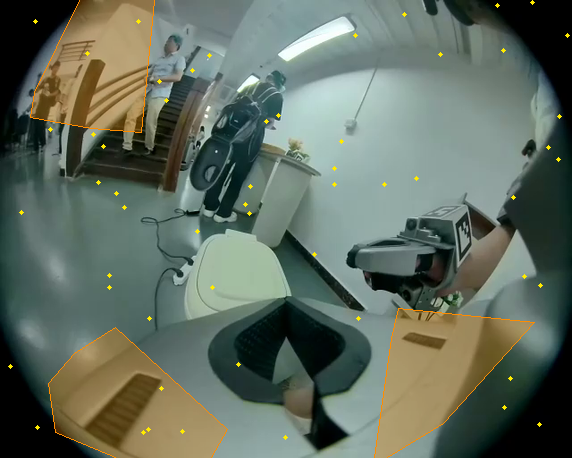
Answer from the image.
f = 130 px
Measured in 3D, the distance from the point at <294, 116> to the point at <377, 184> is 1.69 m.
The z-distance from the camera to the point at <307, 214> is 1.41 m.
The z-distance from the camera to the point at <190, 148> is 2.22 m.
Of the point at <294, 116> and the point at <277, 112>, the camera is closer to the point at <277, 112>.
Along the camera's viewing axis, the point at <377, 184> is 0.89 m out.
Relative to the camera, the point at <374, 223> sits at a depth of 0.90 m.
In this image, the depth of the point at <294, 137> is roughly 1.66 m.
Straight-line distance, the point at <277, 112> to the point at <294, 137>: 0.82 m.
